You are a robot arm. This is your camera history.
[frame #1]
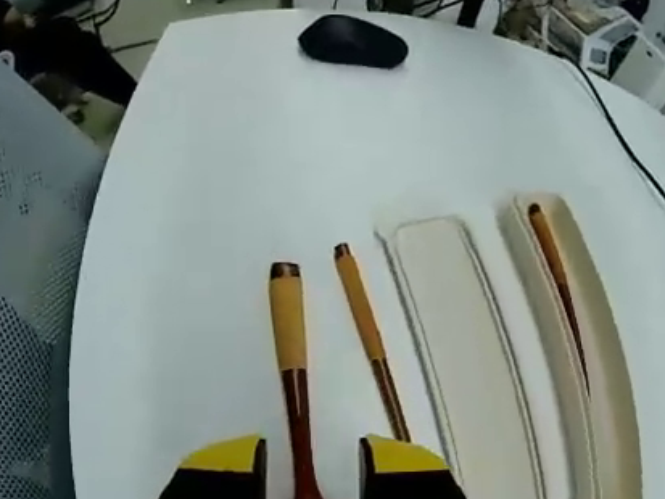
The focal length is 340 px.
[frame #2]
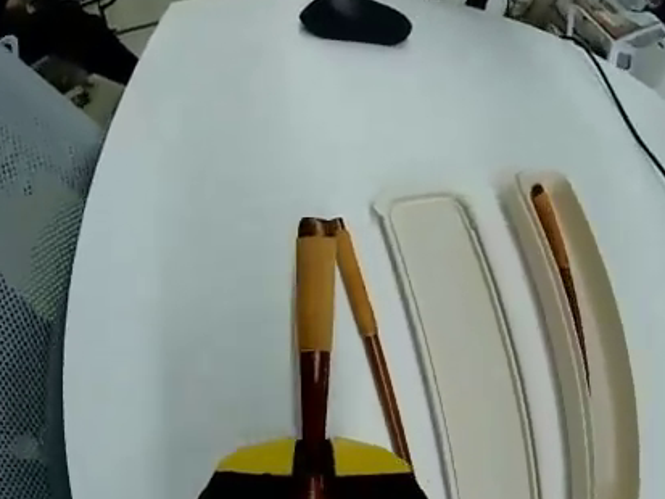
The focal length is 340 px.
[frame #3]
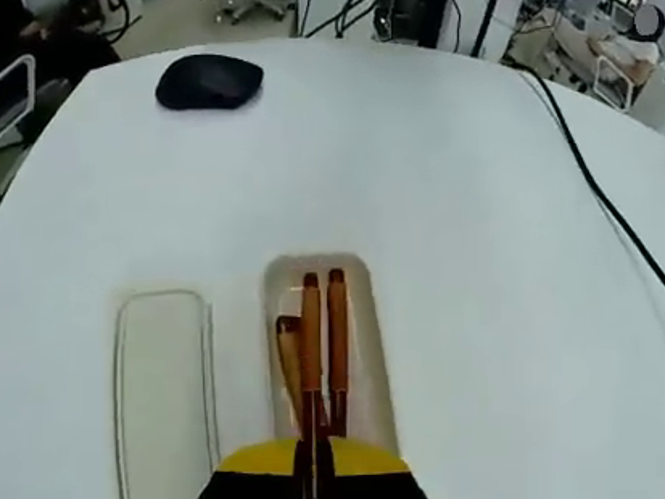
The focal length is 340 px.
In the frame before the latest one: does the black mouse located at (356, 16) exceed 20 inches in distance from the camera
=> Nope.
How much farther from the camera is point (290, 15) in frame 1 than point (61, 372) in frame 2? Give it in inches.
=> 6.7 inches.
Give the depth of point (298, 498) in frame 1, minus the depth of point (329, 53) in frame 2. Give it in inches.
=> -5.2 inches.
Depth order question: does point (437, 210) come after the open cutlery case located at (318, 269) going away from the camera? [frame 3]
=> Yep.
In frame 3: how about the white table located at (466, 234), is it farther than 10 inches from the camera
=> Nope.
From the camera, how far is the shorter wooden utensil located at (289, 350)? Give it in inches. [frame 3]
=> 6.0 inches.
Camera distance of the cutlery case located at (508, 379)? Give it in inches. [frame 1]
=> 6.2 inches.
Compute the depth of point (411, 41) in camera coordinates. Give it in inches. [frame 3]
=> 71.2 inches.
